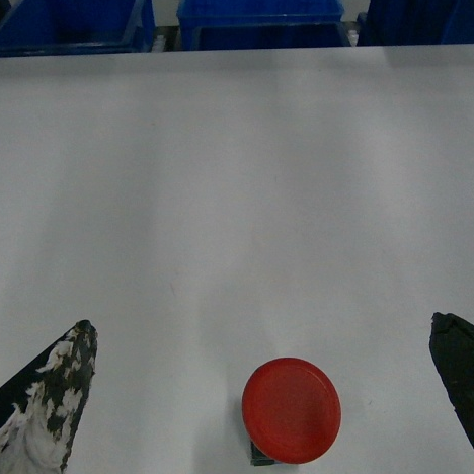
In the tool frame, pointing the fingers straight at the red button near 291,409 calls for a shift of 0.6 in to the right and 2.7 in down.
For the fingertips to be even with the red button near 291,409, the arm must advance 1.1 in.
